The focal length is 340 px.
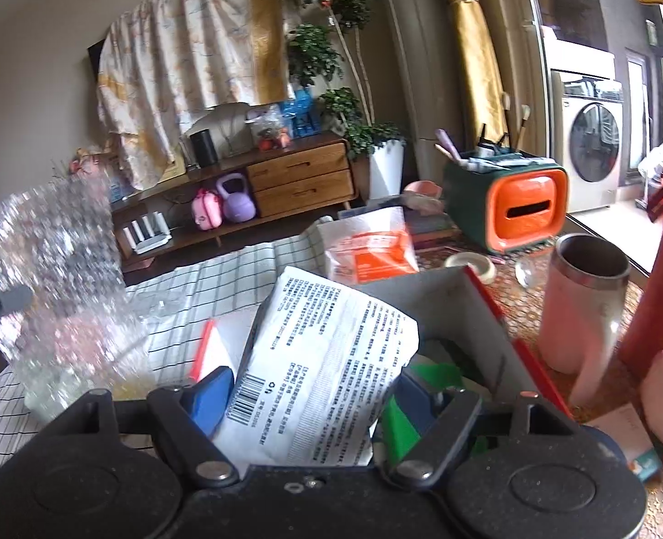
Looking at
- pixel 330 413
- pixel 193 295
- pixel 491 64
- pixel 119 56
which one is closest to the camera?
pixel 330 413

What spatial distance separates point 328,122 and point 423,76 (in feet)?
1.91

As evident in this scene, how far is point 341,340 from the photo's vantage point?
0.421 ft

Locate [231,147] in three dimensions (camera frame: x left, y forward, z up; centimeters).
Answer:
(57.1, 182.0, 71.4)

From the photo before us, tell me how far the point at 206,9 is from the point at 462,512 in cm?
198.5

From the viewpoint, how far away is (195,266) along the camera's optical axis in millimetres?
678

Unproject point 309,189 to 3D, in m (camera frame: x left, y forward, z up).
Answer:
(0.107, 1.662, 0.401)

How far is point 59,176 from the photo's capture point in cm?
162.4

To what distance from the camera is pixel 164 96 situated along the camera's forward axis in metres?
1.48

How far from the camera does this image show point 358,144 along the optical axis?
5.150ft

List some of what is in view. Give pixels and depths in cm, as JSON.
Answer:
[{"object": "box", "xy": [483, 311], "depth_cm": 27.7}, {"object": "white printed packet", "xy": [323, 370], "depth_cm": 12.3}]

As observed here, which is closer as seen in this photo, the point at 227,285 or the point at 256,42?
the point at 227,285

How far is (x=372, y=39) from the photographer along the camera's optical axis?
4.801ft

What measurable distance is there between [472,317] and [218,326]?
25.5cm

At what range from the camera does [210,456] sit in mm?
61

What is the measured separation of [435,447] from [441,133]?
1.514 feet

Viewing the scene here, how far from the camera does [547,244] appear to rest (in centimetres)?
47.0

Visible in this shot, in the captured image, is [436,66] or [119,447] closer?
[119,447]
